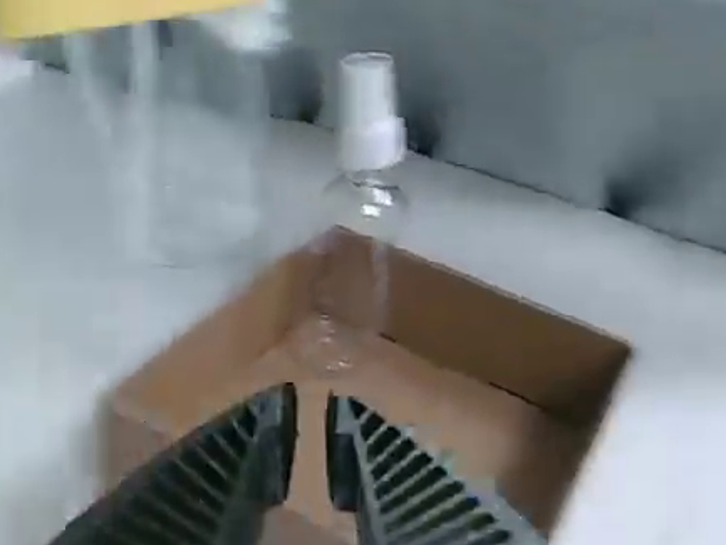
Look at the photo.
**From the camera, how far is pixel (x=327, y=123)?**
53.2cm

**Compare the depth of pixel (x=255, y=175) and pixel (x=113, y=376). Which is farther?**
pixel (x=255, y=175)

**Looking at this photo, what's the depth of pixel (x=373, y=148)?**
31.0cm

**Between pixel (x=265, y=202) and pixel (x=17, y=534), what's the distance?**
24.4cm

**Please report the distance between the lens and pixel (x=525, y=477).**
31.9cm

